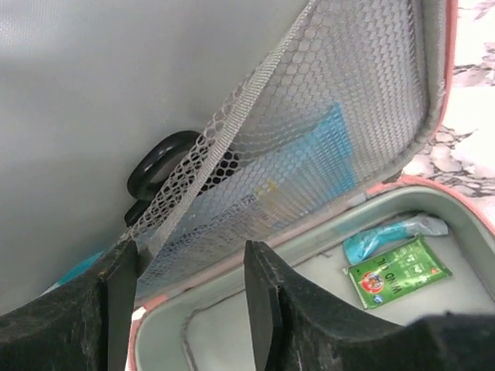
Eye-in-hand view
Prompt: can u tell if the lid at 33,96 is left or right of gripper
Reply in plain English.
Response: To reach the lid at 33,96, the hand has to go left.

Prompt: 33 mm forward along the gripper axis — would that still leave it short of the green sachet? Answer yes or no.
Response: yes

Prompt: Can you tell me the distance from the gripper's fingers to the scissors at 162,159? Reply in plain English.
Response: The scissors at 162,159 is located 41 mm from the end effector's fingertips.

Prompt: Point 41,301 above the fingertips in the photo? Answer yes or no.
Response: No.

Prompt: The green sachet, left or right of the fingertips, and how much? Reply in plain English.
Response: To be in line with the green sachet, the fingertips should slide 143 mm to the right.

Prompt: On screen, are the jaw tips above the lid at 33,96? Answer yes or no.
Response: No.

